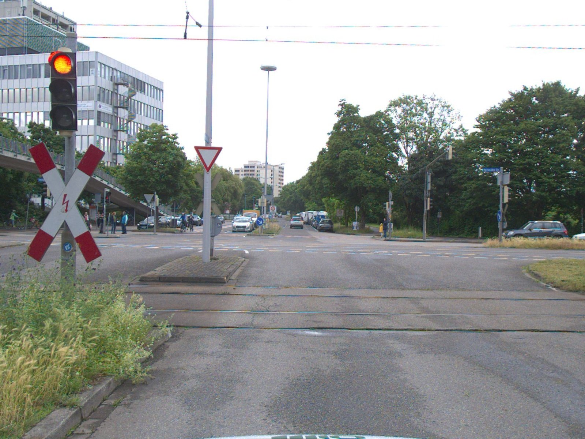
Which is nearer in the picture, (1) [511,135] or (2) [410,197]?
(1) [511,135]

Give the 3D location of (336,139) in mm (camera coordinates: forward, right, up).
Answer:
(67051, 4975, 8620)

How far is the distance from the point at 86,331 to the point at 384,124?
65.7m

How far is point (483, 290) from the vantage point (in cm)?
1325

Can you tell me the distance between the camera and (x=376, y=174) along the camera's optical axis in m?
64.7

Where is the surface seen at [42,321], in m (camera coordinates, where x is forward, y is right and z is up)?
(5.50, -2.33, -0.91)

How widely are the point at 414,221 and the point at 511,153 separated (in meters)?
18.9

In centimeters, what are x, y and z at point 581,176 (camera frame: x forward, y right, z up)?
(5066, 2471, 349)

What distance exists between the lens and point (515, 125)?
187 feet

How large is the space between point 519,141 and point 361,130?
17.3 metres

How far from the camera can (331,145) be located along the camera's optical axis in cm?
6722

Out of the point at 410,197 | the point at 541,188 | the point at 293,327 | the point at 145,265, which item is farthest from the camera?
the point at 410,197

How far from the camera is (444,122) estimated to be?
224 ft

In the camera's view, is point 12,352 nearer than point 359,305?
Yes

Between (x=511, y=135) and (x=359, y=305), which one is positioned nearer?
(x=359, y=305)

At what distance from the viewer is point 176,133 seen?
51269mm

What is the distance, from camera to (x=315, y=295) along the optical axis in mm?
11827

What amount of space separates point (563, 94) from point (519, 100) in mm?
4188

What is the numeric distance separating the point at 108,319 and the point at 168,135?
156 feet

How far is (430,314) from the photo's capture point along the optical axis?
9679 millimetres

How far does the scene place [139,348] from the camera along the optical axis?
6248 mm

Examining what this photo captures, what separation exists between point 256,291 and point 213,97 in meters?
7.28

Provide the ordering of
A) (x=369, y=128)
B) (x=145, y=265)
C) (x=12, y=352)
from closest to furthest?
(x=12, y=352) < (x=145, y=265) < (x=369, y=128)
